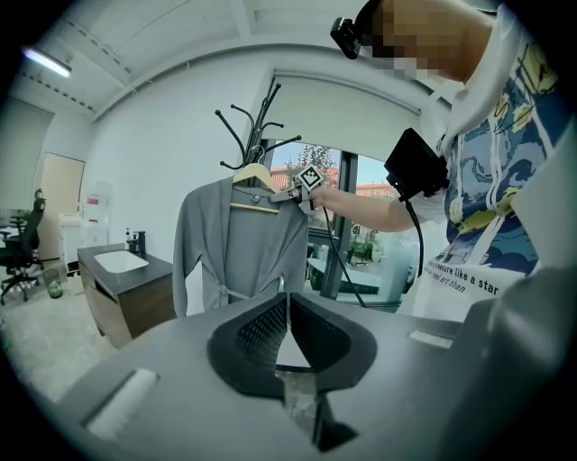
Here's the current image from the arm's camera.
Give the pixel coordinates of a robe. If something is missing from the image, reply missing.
(243, 252)

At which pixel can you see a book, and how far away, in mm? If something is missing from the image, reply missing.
missing

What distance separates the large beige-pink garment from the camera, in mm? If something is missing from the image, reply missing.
missing

